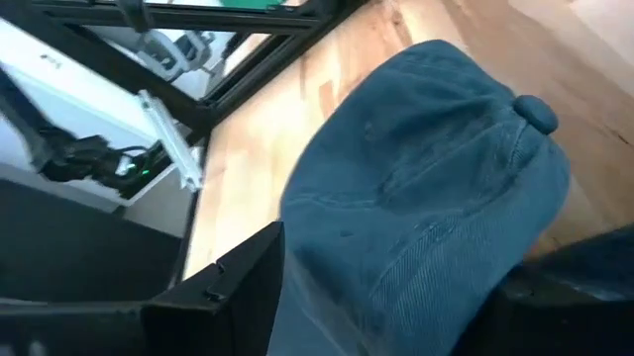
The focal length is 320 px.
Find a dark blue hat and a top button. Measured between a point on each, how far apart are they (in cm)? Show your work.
Dark blue hat: at (428, 187), depth ≈ 10.6 cm
Top button: at (531, 108), depth ≈ 9.6 cm
Difference in the image plane ≈ 3.7 cm
Depth difference = 10.6 - 9.6 = 1.0 cm
Total distance = √(difference in the image plane² + depth difference²) = √(3.7² + 1.0²) = 3.8 cm
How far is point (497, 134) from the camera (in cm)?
9.5
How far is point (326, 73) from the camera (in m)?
0.349
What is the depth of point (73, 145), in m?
0.527
